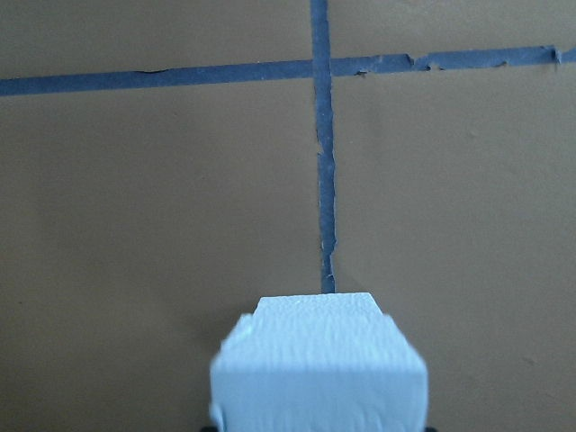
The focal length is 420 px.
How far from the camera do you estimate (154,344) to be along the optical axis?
23.7 centimetres

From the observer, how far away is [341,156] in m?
0.231

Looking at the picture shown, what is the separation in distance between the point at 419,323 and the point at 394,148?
0.317 feet

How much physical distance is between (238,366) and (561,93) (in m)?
0.218

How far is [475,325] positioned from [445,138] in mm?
103

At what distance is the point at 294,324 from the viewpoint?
190 mm

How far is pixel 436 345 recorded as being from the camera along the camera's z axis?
22.8 cm

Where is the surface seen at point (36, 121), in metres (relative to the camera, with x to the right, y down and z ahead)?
(-0.145, -0.055, 0.240)

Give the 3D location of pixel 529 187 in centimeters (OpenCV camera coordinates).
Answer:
(13.0, -1.7, 22.6)

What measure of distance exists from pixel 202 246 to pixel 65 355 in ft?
0.333

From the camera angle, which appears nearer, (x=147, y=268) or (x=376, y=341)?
(x=376, y=341)

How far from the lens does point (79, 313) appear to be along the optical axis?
23.9 cm

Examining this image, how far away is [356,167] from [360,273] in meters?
0.058

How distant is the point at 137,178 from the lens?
0.777ft

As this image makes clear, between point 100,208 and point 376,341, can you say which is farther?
point 100,208

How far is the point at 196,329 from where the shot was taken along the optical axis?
23.5 centimetres

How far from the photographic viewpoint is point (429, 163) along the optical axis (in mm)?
229

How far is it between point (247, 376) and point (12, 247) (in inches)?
6.97

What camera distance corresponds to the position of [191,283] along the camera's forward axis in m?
0.235

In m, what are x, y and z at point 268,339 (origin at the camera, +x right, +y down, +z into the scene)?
(-0.008, 0.050, 0.172)
